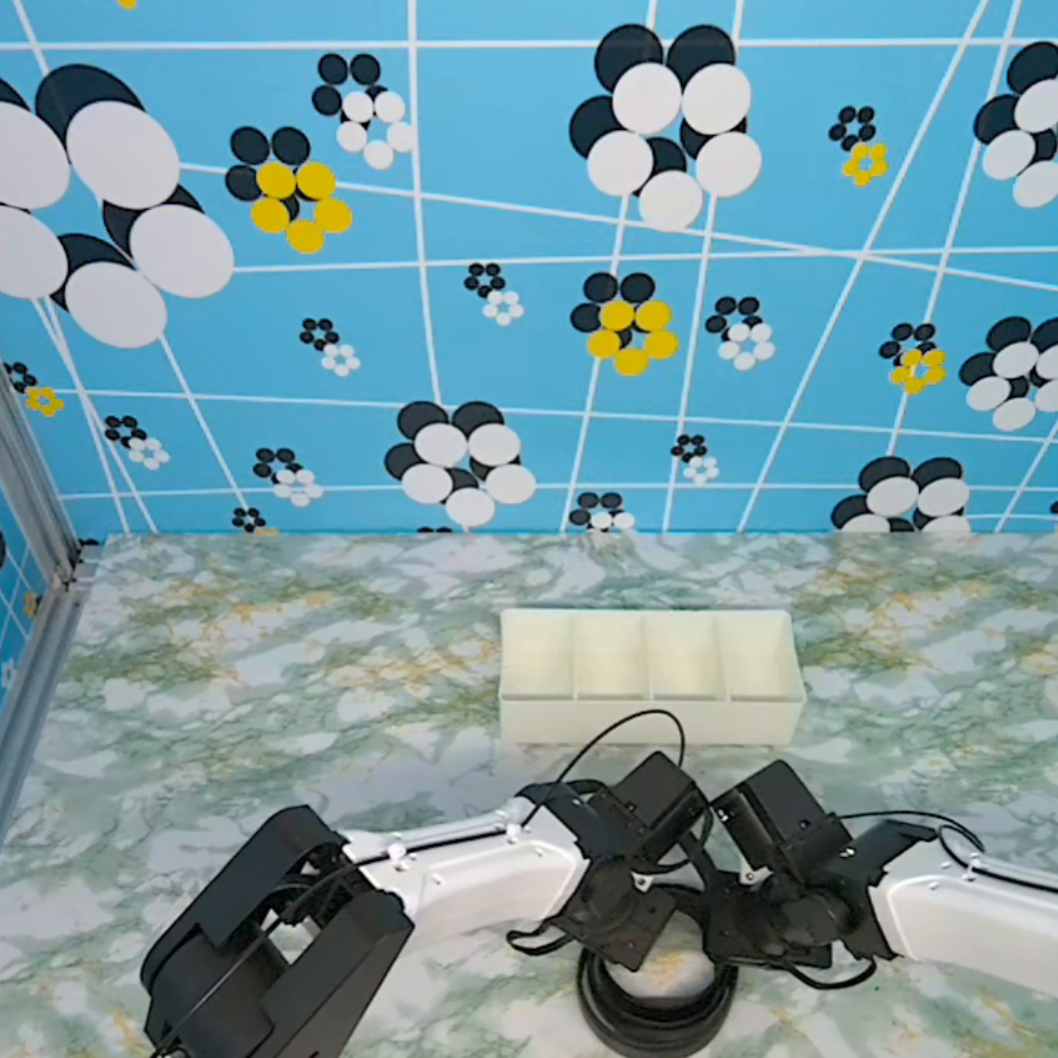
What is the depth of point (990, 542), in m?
1.25
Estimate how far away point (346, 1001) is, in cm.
50.2
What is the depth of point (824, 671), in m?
1.13
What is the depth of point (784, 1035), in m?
0.89
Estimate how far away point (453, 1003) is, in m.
0.91
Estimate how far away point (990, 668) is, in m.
1.13
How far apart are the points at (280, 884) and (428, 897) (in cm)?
7.5
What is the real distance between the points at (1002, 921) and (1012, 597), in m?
0.71
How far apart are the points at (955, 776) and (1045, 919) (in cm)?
52.1
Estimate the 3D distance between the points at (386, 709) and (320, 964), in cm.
59.8
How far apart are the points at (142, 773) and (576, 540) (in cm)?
53.1
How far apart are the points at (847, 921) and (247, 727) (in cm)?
63.3
